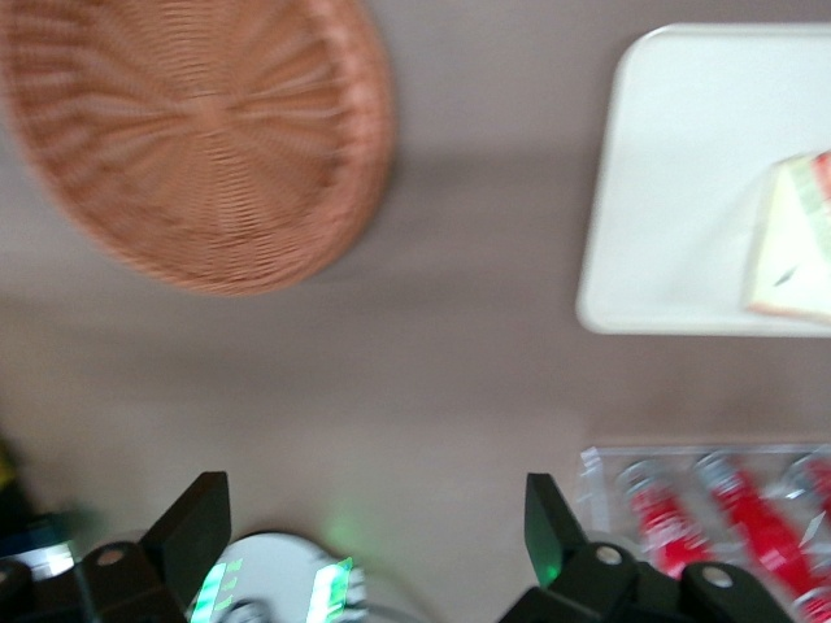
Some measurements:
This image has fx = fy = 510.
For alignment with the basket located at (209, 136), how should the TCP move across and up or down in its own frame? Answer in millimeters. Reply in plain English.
To line the gripper up with the basket located at (209, 136) in its own frame, it should move 163 mm to the left and 160 mm up.
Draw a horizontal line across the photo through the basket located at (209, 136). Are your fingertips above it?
No.
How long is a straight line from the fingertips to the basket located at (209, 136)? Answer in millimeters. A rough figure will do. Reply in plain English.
Measured at the fingertips, my distance to the basket located at (209, 136) is 370 mm.
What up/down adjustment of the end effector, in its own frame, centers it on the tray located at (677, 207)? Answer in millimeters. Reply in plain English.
The up/down move of the end effector in its own frame that lines it up with the tray located at (677, 207) is 103 mm up.
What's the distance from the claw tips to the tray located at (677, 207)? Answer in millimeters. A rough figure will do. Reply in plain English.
The distance separating the tray located at (677, 207) from the fingertips is 407 mm.
